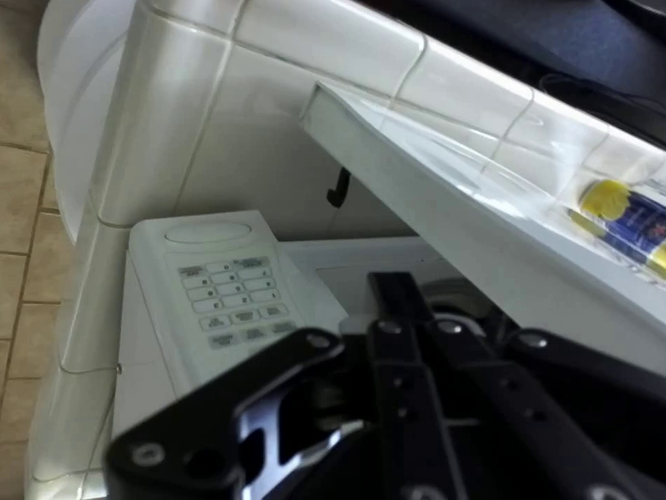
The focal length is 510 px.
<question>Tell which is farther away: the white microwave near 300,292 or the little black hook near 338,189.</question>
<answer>The little black hook sits farther back.</answer>
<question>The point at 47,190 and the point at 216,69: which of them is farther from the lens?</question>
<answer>The point at 47,190 is deeper.</answer>
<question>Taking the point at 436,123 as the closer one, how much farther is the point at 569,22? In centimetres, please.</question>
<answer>Roughly 41.4 centimetres farther from the camera.</answer>
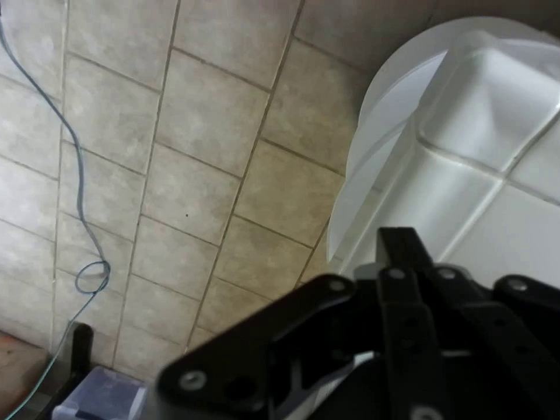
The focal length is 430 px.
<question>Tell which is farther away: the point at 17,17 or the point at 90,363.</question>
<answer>The point at 90,363 sits farther back.</answer>
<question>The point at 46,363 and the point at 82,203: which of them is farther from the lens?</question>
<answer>The point at 46,363 is deeper.</answer>
